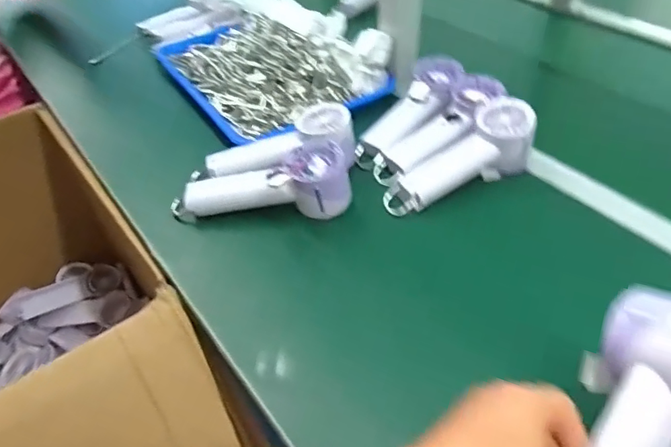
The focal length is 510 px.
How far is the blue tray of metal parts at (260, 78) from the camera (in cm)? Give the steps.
Edge pixels: (156, 51), (391, 84)
Actual span ≈ 35.5 cm
Apparent span = √((391 − 156)² + (84 − 51)²) = 237 px
Depth = focal length × actual span ÷ apparent span = 510 × 35.5 ÷ 237 = 76.4 cm
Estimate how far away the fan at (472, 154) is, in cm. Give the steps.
Edge pixels: (395, 216), (527, 103)
Actual span ≈ 20.0 cm
Apparent span = √((527 − 395)² + (216 − 103)²) = 174 px
Depth = focal length × actual span ÷ apparent span = 510 × 20.0 ÷ 174 = 58.6 cm
